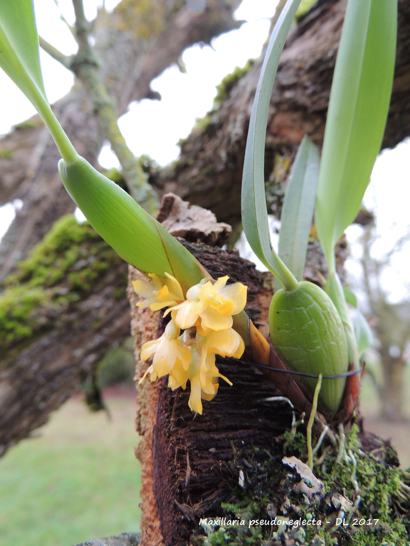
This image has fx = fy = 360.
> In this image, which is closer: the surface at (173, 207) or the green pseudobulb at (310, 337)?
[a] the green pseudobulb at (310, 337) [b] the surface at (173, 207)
a
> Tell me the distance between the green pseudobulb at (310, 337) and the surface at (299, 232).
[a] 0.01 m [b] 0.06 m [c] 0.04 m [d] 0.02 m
c
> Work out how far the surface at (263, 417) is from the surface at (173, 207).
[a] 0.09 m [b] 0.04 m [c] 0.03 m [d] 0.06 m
d
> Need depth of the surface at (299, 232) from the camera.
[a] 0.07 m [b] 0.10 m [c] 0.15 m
b
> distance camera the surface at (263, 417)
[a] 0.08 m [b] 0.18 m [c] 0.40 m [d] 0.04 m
a
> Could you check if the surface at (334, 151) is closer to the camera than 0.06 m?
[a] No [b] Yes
a
